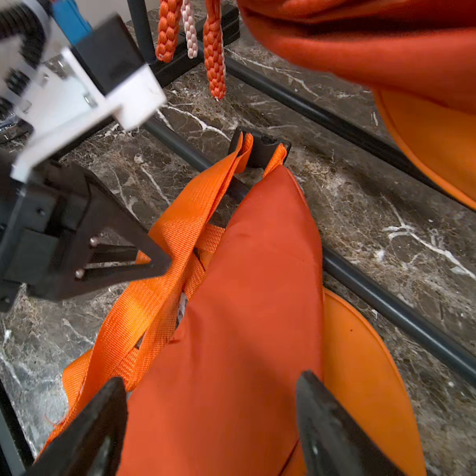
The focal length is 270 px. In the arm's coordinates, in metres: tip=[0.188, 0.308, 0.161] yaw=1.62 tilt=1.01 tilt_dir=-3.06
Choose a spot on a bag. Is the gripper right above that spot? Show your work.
Bag: pixel (247, 288)
Spot straight below the gripper: (219, 398)
Gap right in the image ~ 0.024 m
Gap up in the image ~ 0.072 m
Image right, in the arm's axes = (cos(yaw), sin(yaw)) = (cos(1.62), sin(1.62)) = (-0.049, 0.999)
Image up, in the arm's axes = (-sin(yaw), cos(yaw)) = (-0.999, -0.049)
Move = gap right * image right + gap up * image up = 0.024 * (-0.049, 0.999) + 0.072 * (-0.999, -0.049) = (-0.073, 0.020) m
New position = tip + move = (0.188, 0.308) + (-0.073, 0.020) = (0.115, 0.328) m
Length of the move = sqrt((-0.073)**2 + 0.020**2) = 0.076 m
Lined up (within 0.02 m)? 0.076 >= 0.02, so no
